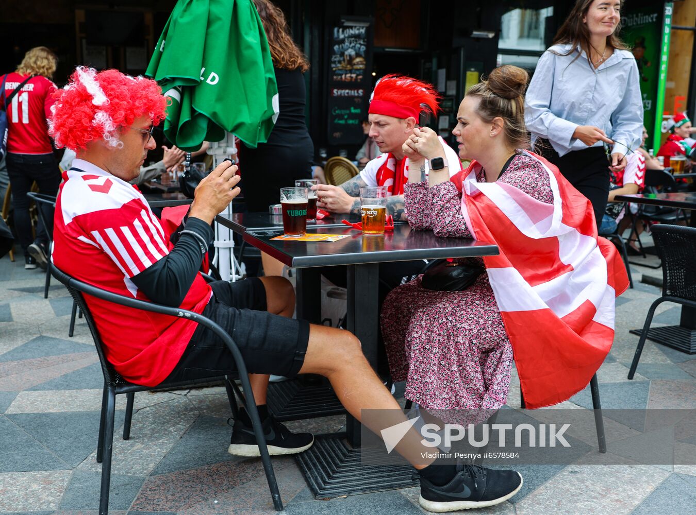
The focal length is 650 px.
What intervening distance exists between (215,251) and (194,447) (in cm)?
160

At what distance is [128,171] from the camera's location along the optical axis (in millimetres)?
2045

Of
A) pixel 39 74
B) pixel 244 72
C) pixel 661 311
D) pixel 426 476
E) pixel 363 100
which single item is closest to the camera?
pixel 426 476

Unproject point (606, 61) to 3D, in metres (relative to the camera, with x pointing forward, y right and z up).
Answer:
(3.38, 1.34, 1.02)

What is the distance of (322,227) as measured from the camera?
97.6 inches

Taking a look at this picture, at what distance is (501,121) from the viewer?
2.44 metres

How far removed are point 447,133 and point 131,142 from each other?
7.07 metres

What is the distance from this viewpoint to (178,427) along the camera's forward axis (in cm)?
282

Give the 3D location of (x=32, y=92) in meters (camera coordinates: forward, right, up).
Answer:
(5.95, -2.89, 1.51)

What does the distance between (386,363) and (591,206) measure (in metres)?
1.16

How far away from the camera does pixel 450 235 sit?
221 centimetres

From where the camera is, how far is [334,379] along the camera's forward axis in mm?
2127

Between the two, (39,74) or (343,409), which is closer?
(343,409)

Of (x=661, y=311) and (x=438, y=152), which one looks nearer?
(x=438, y=152)

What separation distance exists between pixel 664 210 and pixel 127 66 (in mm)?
7660

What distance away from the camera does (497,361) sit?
2.21 meters

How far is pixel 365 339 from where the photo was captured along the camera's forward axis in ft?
7.47

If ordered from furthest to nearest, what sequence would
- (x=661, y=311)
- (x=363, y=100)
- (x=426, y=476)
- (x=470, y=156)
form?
(x=363, y=100) → (x=661, y=311) → (x=470, y=156) → (x=426, y=476)

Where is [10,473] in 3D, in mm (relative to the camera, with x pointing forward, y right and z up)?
(2416, -1256, -805)

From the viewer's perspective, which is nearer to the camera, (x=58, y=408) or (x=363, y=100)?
(x=58, y=408)

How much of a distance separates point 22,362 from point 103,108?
230 cm

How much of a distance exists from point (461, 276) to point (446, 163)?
412 millimetres

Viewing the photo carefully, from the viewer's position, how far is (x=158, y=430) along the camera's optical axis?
2795mm
